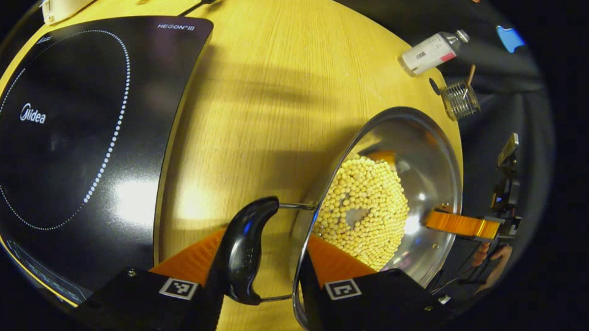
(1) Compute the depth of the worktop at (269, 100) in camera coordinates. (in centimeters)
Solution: 17.8 cm.
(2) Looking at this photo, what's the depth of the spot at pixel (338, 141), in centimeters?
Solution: 20.6 cm.
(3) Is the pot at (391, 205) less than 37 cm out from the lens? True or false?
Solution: True.
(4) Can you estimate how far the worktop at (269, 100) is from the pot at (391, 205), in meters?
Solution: 0.195 m.
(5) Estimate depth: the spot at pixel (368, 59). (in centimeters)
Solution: 25.7 cm.
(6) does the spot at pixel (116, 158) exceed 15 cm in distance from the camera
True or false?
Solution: False.
